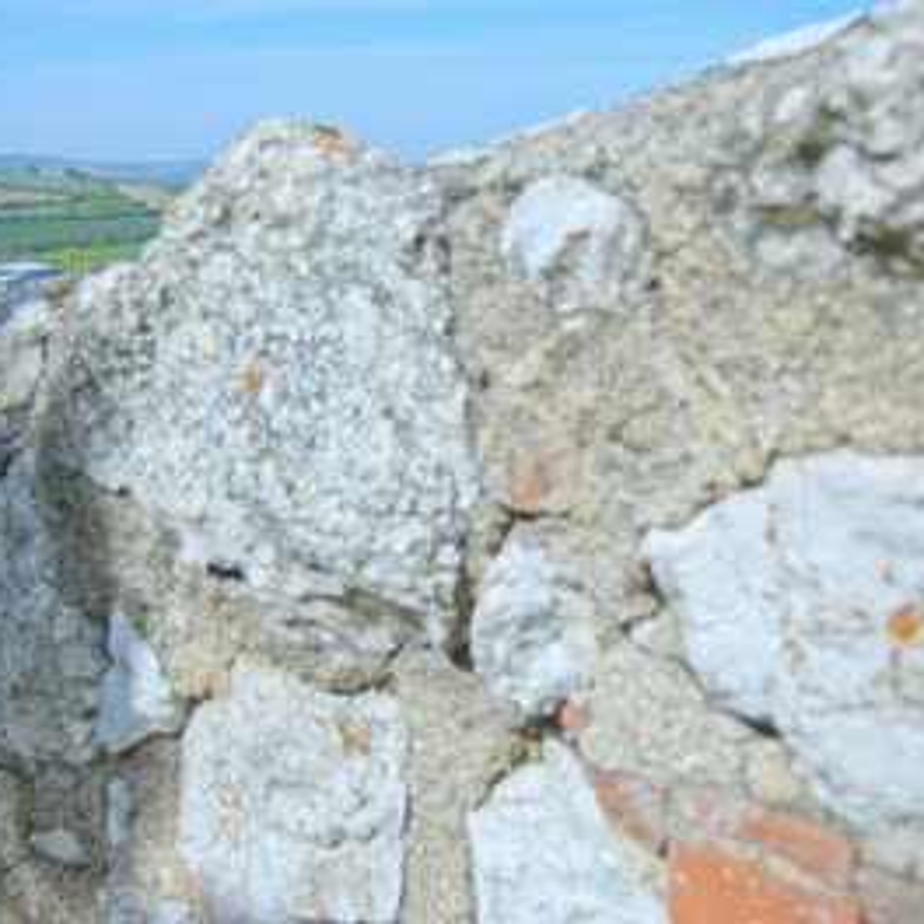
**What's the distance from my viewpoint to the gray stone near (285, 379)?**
About 1.22 m.

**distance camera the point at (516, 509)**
It's about 1.14 m away.

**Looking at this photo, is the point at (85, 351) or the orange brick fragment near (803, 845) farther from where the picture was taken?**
That's the point at (85, 351).

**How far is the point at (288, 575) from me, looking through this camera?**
Roughly 1.25 m from the viewpoint.

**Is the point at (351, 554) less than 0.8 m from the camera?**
no

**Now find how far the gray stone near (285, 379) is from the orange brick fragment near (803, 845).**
I get 0.49 m.

